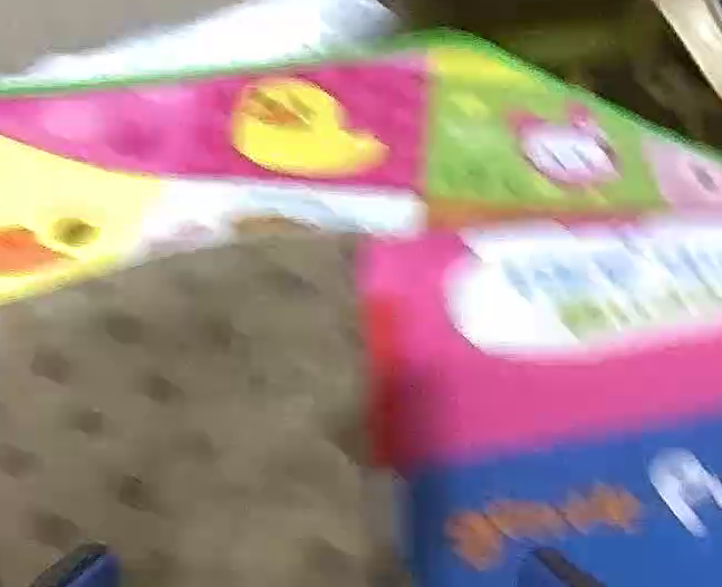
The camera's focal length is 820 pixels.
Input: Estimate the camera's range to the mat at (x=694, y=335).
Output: 30.9 centimetres.
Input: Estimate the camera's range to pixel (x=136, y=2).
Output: 125.9 centimetres.
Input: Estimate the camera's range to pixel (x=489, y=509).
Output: 25.0 centimetres.
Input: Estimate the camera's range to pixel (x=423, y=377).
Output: 31.6 centimetres.
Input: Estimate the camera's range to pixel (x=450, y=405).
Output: 29.8 centimetres.
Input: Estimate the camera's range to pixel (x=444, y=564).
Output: 23.3 centimetres.
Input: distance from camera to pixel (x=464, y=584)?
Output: 22.5 centimetres.
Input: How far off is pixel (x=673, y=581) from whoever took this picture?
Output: 21.2 centimetres.
